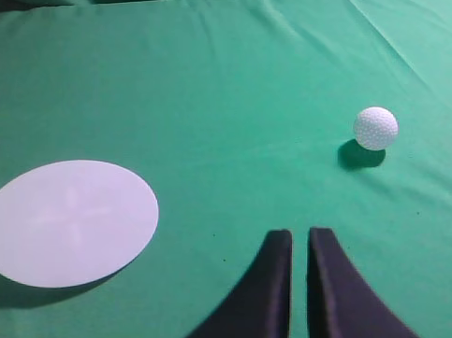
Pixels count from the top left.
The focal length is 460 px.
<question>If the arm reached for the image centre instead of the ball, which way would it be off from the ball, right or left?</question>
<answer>Left</answer>
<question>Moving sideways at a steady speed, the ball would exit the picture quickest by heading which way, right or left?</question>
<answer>Right</answer>
